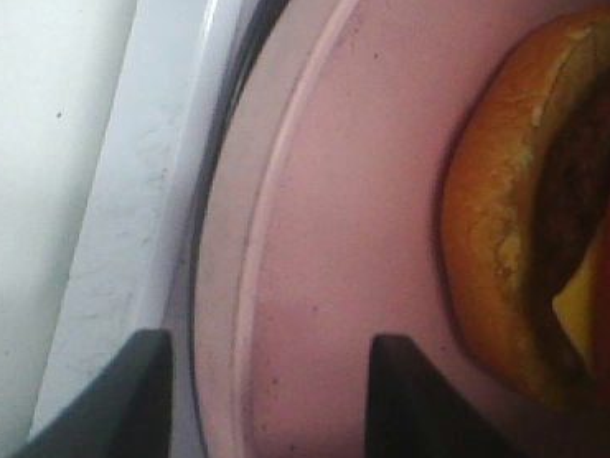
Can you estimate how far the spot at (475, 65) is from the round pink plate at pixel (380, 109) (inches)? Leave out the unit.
1.1
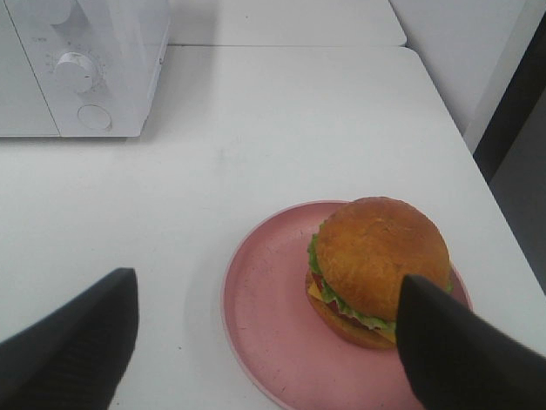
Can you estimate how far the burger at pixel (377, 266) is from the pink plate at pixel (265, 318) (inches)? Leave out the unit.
4.6
